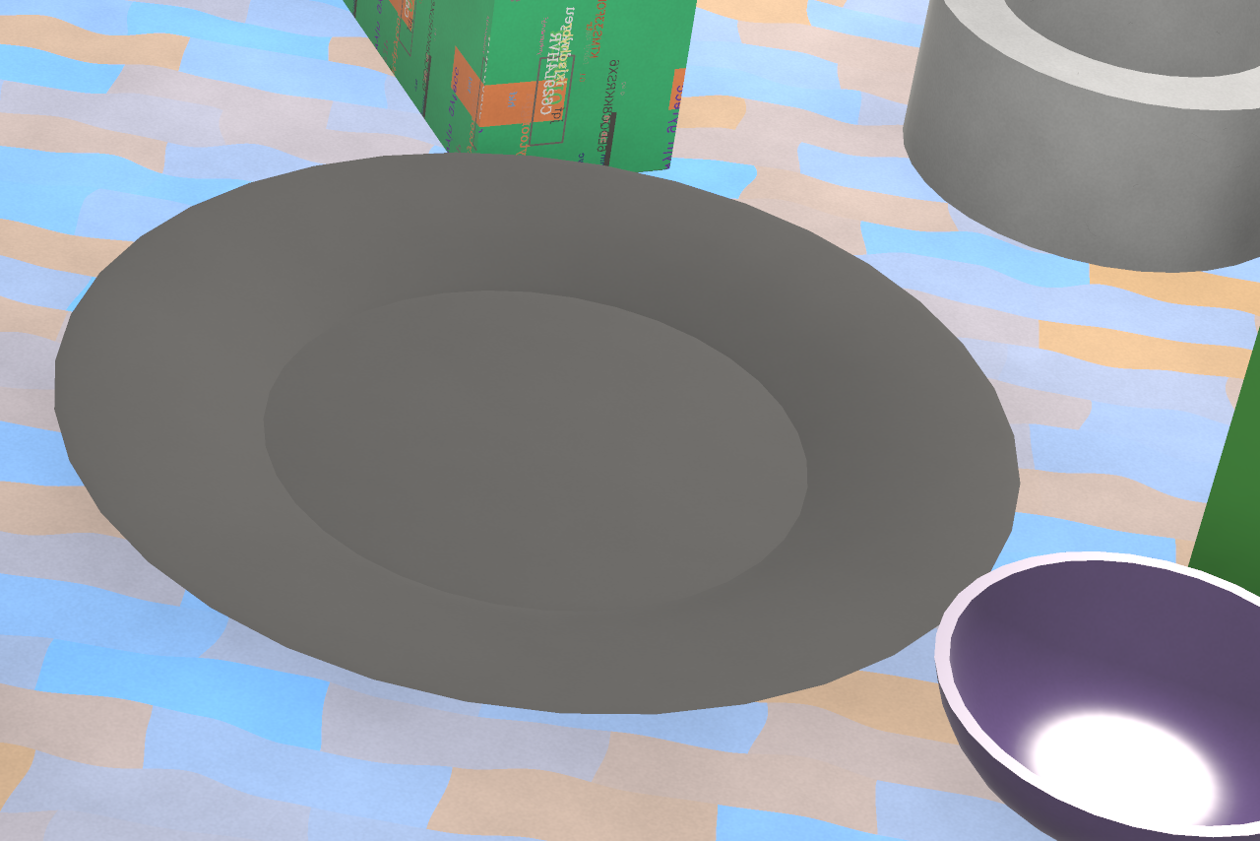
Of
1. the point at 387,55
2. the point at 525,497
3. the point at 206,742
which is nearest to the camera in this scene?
the point at 206,742

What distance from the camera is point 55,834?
56.5 cm

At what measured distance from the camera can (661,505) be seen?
2.191 feet

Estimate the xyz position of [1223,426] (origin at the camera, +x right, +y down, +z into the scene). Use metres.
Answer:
(0.142, 0.002, 0.731)

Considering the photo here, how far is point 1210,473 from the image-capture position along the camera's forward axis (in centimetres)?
71.4

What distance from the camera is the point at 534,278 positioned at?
734 mm

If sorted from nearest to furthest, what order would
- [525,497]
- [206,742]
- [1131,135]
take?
[206,742]
[525,497]
[1131,135]

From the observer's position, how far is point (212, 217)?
0.72 meters

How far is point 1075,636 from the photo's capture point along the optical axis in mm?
634

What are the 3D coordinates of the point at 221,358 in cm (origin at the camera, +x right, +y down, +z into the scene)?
(-9.1, -1.4, 68.3)

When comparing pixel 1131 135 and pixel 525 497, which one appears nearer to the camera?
pixel 525 497

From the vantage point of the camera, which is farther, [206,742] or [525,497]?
[525,497]

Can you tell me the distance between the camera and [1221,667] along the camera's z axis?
0.63 metres

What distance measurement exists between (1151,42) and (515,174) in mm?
202

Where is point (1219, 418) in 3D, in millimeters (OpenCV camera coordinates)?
(142, -1, 734)

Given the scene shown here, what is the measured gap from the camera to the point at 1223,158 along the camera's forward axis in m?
0.77

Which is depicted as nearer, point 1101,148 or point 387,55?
point 1101,148

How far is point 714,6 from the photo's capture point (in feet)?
2.88

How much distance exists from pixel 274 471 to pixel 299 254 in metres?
0.08

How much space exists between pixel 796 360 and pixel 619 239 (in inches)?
2.31

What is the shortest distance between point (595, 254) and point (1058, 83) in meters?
0.13

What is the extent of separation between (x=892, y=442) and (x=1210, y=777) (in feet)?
0.37

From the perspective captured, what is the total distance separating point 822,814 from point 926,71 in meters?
0.27
